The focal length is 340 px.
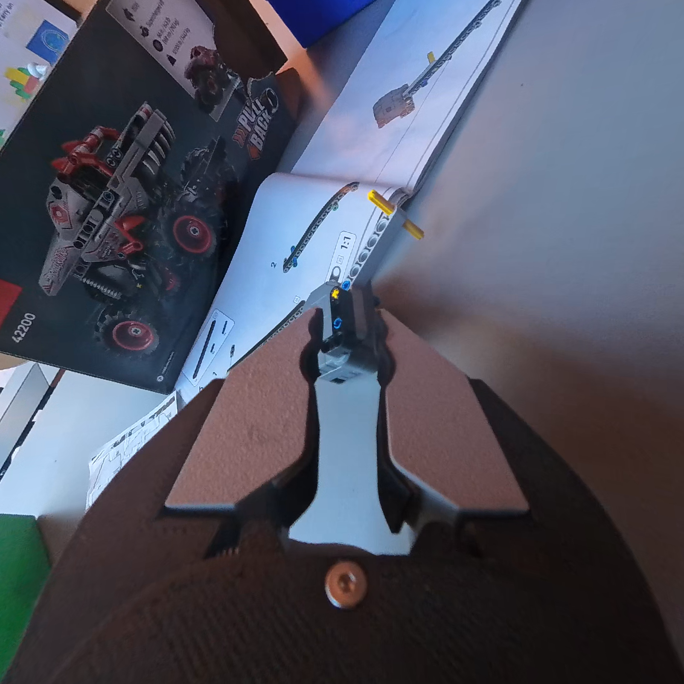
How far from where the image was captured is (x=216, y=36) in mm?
250

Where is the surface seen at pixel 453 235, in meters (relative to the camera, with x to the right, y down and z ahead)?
(0.060, -0.056, 0.180)

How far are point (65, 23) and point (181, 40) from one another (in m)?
0.168

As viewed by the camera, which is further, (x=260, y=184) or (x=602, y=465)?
(x=260, y=184)

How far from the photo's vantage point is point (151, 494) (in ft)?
0.218

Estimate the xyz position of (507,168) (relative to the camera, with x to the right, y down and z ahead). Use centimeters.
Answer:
(8.7, -9.1, 17.7)

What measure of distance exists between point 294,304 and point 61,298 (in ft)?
0.452

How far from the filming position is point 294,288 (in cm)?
23.1

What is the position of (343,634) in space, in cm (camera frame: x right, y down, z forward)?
(0.0, 3.8, 4.5)

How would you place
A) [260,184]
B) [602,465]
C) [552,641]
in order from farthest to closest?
[260,184] > [602,465] > [552,641]

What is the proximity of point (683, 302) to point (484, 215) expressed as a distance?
0.295 ft

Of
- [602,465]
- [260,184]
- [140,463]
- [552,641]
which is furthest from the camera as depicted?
[260,184]

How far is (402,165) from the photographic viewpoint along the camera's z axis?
214 millimetres

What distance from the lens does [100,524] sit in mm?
62

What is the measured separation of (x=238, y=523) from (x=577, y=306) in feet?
0.472

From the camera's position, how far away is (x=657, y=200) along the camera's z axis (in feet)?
0.438

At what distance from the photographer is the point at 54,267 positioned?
206 millimetres

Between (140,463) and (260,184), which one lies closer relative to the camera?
(140,463)

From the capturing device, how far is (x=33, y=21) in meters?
0.296

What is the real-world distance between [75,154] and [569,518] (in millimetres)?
280

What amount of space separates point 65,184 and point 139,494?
217 mm

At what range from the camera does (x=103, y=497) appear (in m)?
0.066

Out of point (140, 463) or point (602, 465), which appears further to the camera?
point (602, 465)
